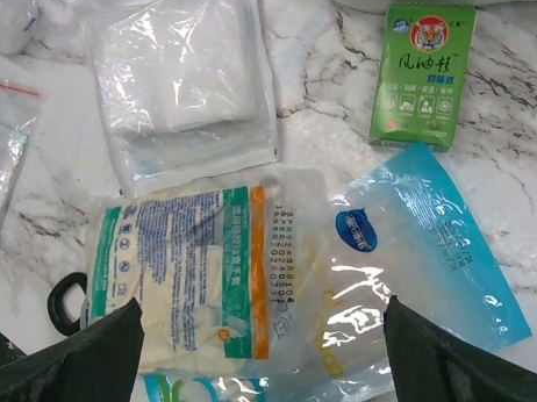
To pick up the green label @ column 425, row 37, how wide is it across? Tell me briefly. Maybe 3.4 cm.
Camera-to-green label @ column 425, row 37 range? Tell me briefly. About 18.8 cm from the camera.
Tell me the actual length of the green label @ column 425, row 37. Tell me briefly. It measures roughly 5.6 cm.
